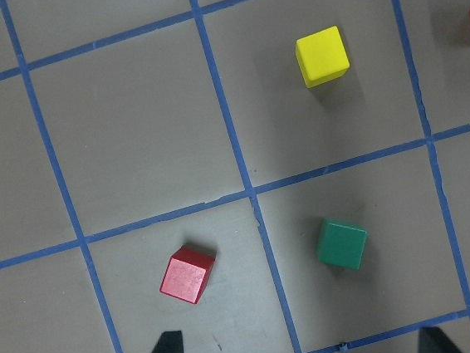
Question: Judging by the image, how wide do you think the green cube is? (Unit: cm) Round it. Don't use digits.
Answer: Five centimetres.

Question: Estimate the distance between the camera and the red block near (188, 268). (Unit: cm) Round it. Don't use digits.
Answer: Forty-seven centimetres.

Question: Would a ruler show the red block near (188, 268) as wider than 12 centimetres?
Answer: No.

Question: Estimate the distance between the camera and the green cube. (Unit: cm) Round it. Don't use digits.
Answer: Forty-six centimetres.

